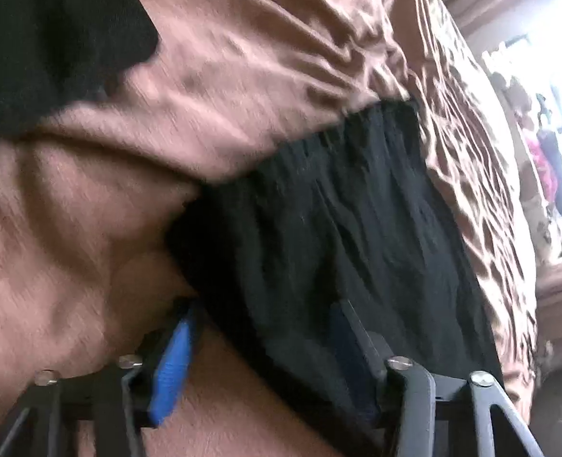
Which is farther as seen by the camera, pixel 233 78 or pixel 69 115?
pixel 233 78

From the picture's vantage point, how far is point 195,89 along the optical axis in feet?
0.45

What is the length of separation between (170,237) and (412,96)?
33.9cm

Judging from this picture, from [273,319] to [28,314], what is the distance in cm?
9.4

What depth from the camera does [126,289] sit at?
93 mm

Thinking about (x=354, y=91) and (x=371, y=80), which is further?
(x=371, y=80)

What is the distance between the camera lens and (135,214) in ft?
0.33

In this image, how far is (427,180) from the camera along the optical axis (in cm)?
26.7

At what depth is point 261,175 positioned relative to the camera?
0.14 metres

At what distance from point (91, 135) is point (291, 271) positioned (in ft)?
0.34

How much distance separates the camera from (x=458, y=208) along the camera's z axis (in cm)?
30.3

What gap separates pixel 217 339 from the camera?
10.6 cm

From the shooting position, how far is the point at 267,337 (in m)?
0.11

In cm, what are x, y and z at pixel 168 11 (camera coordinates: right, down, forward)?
(-6.6, -13.2, 13.7)

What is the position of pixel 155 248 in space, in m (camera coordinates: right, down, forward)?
(-0.047, 0.008, 0.104)

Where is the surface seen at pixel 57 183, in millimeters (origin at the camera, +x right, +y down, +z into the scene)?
(-78, -16, 83)

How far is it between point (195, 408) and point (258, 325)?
0.04 meters

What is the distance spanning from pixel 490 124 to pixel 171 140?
2.788ft

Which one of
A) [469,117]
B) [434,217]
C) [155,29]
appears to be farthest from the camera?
[469,117]

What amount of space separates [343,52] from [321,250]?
0.20 meters

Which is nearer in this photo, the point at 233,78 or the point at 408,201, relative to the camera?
the point at 233,78

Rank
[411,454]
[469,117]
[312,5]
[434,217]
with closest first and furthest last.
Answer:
[411,454], [312,5], [434,217], [469,117]

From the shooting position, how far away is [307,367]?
0.12m
